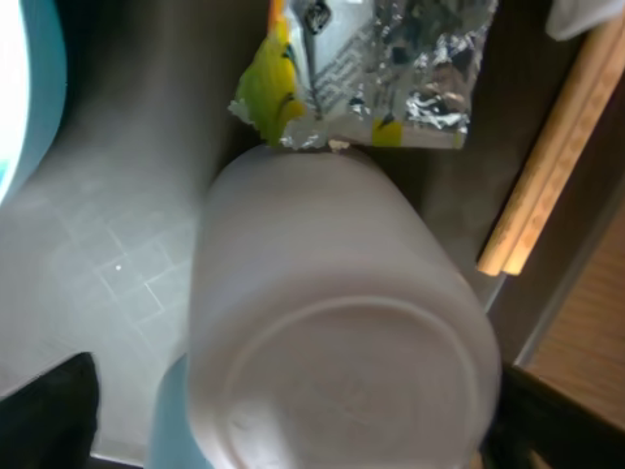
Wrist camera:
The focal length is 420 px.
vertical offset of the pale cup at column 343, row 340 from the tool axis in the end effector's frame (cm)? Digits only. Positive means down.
-2.8

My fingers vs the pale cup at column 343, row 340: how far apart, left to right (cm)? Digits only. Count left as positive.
-1.0

